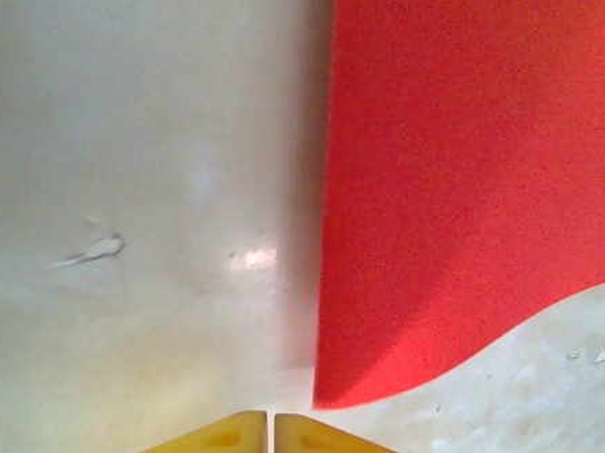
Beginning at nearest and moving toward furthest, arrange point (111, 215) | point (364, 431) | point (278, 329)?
1. point (111, 215)
2. point (278, 329)
3. point (364, 431)

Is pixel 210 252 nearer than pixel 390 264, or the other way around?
pixel 210 252

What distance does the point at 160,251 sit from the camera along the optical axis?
7.9cm

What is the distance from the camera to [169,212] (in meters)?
0.077

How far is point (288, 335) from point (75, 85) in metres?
0.056

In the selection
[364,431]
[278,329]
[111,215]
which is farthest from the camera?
[364,431]

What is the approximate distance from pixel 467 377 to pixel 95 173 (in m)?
0.102

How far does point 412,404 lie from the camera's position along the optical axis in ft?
0.413

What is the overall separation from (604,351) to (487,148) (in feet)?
0.316

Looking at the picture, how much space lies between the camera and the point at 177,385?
3.52 inches

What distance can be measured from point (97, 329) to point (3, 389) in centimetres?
1.6

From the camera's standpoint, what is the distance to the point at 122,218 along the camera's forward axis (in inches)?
2.90

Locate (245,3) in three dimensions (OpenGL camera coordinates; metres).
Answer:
(-0.008, 0.030, -0.072)

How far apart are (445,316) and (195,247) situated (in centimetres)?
6.2

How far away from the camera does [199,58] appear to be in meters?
0.071

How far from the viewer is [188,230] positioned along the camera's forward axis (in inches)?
3.14

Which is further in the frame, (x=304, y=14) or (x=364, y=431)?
(x=364, y=431)

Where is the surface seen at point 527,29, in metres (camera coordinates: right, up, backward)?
(0.040, 0.035, -0.098)

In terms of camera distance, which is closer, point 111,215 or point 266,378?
point 111,215

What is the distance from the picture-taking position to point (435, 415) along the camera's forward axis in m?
0.132

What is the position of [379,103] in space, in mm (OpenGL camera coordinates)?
(12, 20, -88)

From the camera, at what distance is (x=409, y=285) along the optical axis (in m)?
0.108

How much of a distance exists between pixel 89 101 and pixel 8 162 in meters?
0.012
